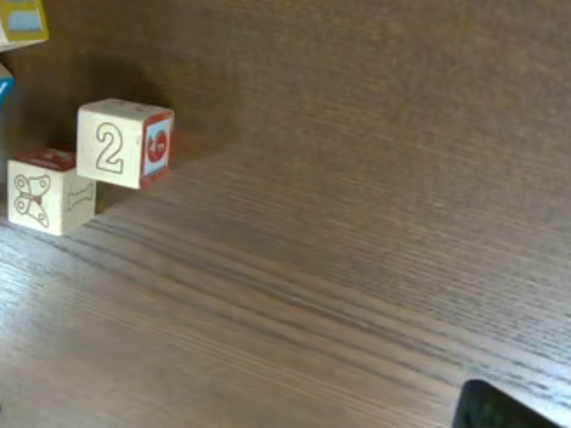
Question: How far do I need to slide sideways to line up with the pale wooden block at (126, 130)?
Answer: Measured left/right from the fingertips, the pale wooden block at (126, 130) sits 3.9 centimetres to the left.

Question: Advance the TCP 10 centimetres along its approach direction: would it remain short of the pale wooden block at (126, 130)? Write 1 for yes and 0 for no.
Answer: 1

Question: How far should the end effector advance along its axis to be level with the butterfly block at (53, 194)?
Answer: Along the gripper's pointing direction, the butterfly block at (53, 194) lies ahead of the fingertips by 15.5 centimetres.

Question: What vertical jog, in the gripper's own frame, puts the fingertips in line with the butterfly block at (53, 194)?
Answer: The TCP, moving up or down in the gripper's frame to center on the butterfly block at (53, 194), needs to go 3.1 centimetres down.

